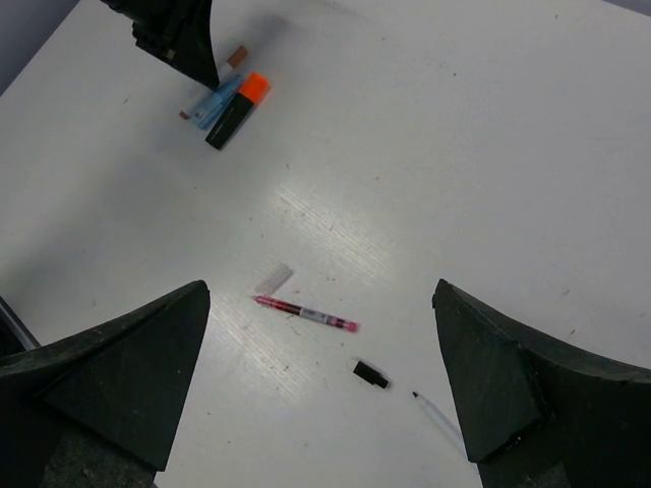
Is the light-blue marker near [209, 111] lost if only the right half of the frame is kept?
Yes
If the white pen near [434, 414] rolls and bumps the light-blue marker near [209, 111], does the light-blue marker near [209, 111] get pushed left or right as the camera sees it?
Left
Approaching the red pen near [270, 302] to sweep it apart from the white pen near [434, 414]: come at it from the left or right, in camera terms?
Right
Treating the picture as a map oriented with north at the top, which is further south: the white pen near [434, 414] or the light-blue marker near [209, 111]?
The white pen
